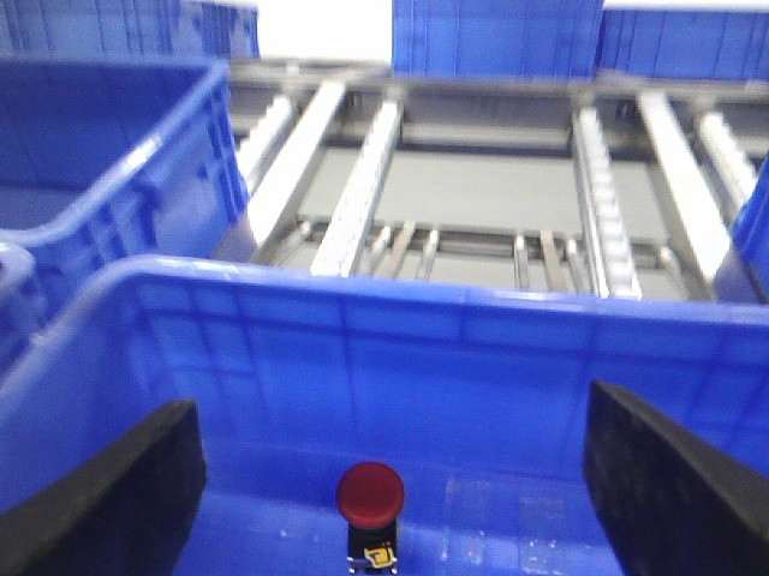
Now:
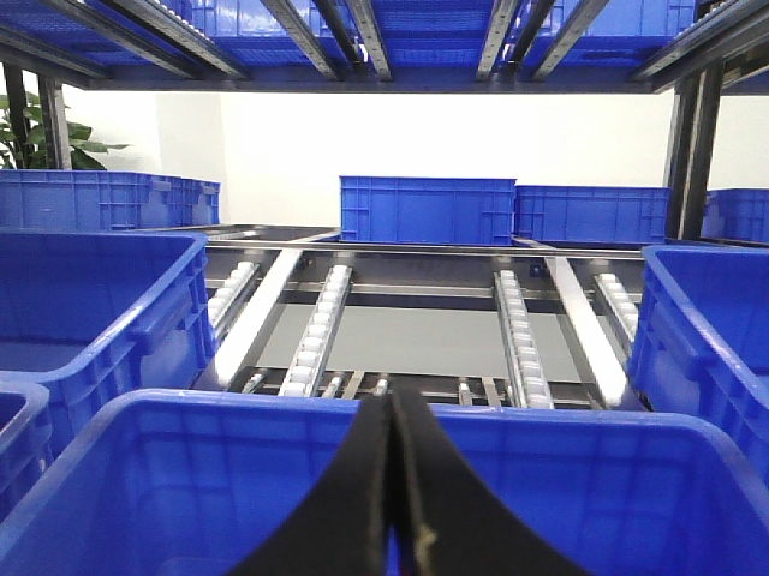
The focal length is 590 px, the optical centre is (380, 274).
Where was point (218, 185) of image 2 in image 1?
[255, 12]
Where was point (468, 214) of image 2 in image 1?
[542, 41]
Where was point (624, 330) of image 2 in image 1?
[728, 186]
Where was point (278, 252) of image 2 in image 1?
[318, 87]
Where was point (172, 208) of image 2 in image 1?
[206, 38]
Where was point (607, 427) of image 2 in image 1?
[740, 328]
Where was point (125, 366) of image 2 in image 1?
[136, 222]
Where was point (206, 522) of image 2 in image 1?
[231, 404]
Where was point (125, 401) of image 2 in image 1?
[121, 273]
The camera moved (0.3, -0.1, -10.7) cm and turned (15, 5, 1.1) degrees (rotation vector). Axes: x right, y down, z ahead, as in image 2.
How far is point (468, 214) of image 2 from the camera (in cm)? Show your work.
Same point in image 1: (542, 41)
Lens distortion: small
With the camera's turn undone = (542, 41) rotated by (-15, -5, -1.1) degrees = (476, 207)
Shift in x = 476 − 468 = 8 px, too small to triangulate
Depth by eye ≈ 145.8 cm
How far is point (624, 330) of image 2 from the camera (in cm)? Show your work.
Same point in image 1: (728, 186)
Lens distortion: small
With the camera's turn undone = (728, 186) rotated by (-15, -5, -1.1) degrees = (660, 336)
Shift in x = 660 − 624 = 36 px
Pixels from centre = 660 − 380 = 280 px
Depth = (focal length × move right − pixels from centre × move ahead) / shift = (590 × 0.3 − 280 × (-10.7)) / 36 = (177 − (-2996)) / 36 = 3173 / 36 = 88.1 cm
